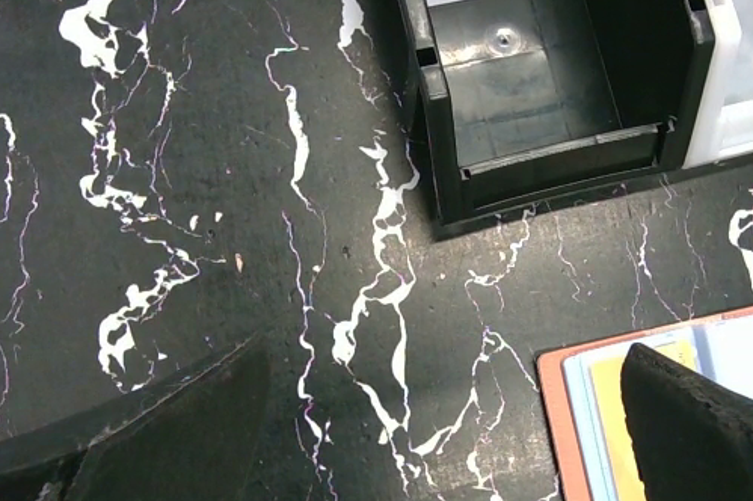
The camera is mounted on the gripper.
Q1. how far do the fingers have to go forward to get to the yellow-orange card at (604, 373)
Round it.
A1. 7 centimetres

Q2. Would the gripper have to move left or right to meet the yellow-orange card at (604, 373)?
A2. right

